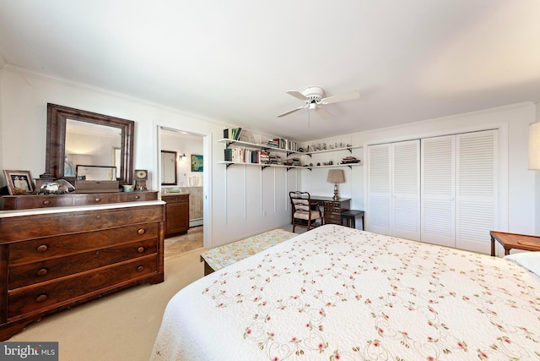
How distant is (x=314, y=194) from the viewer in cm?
516

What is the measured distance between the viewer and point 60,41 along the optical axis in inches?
57.9

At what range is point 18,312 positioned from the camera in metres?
1.52

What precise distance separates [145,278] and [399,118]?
453 cm

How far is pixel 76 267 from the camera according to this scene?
1.76 metres

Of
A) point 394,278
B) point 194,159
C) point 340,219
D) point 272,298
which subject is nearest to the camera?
point 272,298

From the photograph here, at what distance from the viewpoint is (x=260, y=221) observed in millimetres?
4328

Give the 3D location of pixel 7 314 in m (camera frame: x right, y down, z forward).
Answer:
(-2.07, 1.05, 1.46)

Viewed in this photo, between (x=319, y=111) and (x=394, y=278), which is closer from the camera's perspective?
(x=394, y=278)

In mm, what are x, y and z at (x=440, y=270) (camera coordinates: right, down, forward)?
(1198, 630, 1308)

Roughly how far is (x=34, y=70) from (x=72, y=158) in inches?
35.4

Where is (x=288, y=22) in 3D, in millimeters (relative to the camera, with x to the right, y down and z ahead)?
(130, -1082, 1273)

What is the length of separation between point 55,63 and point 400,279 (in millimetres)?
3415

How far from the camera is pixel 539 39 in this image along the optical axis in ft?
4.61

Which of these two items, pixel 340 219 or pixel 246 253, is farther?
pixel 340 219

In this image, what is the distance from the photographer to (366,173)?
163 inches

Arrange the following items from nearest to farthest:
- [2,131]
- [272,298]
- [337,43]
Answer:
1. [272,298]
2. [337,43]
3. [2,131]

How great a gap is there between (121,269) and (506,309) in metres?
2.98

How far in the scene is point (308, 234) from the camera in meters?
2.14

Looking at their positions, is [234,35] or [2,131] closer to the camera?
[234,35]

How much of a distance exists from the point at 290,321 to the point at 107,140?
283 cm

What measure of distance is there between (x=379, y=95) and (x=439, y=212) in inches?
102

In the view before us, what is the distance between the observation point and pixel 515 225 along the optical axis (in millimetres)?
2814
